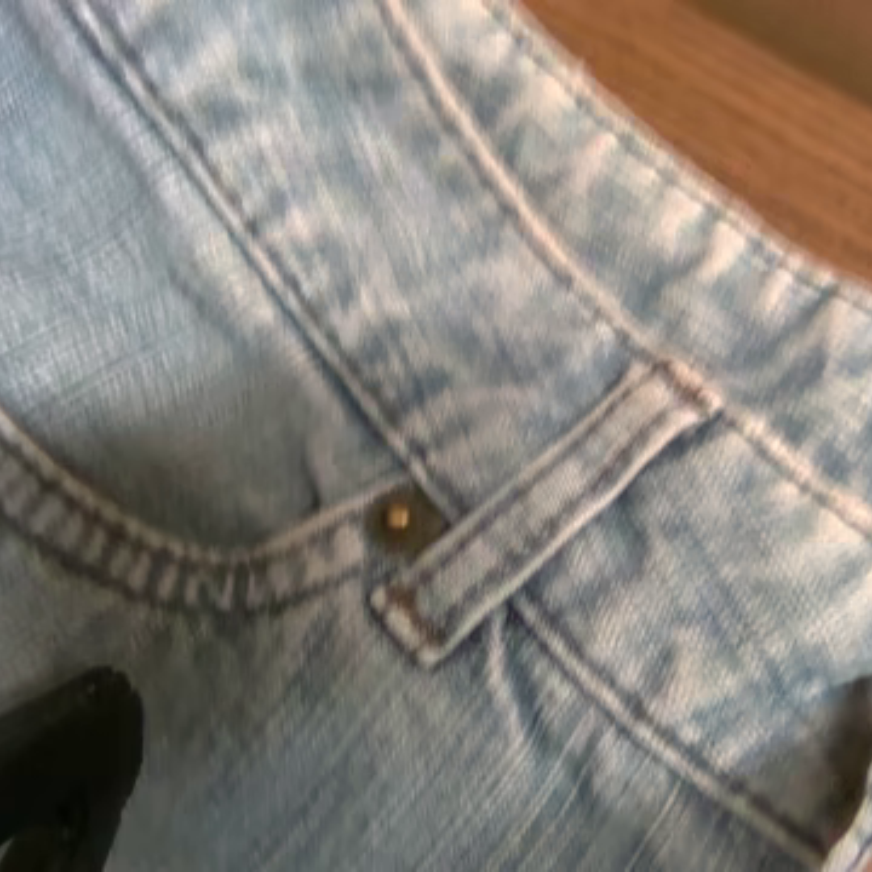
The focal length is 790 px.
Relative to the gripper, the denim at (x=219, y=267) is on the left.
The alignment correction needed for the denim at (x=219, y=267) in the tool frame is 0.064 metres to the left and 0.031 metres up.
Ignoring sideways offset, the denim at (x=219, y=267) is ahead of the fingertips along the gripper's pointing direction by 0.097 metres.
